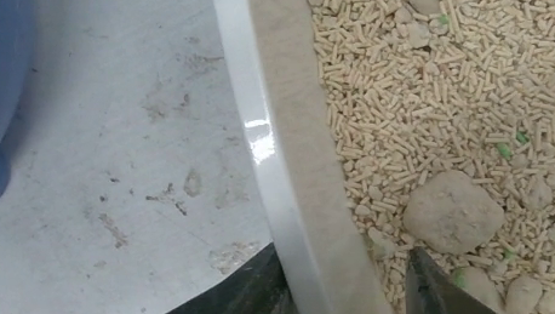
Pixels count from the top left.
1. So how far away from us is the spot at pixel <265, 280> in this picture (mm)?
I'd estimate 112 millimeters.
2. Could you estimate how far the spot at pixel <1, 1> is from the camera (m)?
Its depth is about 0.180 meters.
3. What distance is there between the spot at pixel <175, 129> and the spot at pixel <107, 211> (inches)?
1.7 inches or so.
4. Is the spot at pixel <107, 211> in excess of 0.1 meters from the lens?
Yes.
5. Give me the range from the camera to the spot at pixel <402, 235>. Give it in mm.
Estimated at 164 millimeters.
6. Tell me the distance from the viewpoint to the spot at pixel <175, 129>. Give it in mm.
It's about 215 millimeters away.
